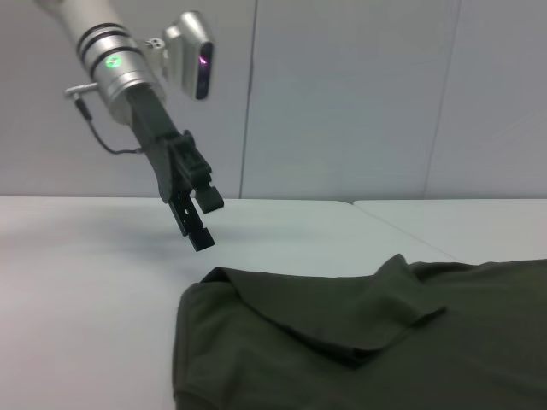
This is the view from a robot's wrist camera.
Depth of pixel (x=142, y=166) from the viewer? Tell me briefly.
The photo places pixel (x=142, y=166) at a depth of 82.4 cm.
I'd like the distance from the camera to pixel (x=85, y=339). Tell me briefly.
The camera is separated from pixel (x=85, y=339) by 41.1 cm.
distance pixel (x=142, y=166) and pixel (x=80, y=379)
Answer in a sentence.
Taking depth into account, pixel (x=142, y=166) and pixel (x=80, y=379) are 50.3 cm apart.
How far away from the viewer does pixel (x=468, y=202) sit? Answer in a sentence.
Seen from the camera, pixel (x=468, y=202) lies at a depth of 107.4 cm.
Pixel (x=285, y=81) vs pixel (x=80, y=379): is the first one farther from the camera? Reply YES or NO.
YES
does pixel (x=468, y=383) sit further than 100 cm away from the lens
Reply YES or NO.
NO
